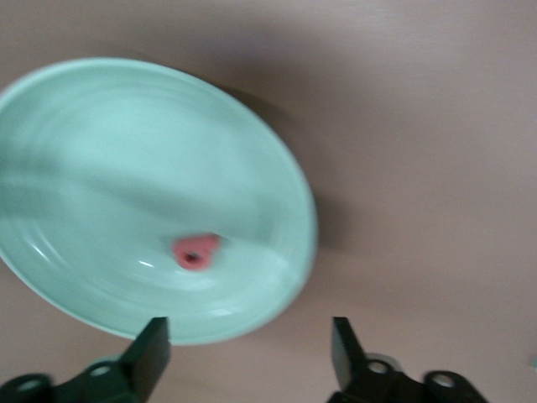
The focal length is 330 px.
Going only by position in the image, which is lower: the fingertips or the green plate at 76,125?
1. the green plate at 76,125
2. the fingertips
2
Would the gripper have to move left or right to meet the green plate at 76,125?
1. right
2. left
2
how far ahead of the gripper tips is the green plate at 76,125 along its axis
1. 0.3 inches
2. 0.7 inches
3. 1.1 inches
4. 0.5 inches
3
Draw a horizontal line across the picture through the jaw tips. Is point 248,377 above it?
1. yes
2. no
2
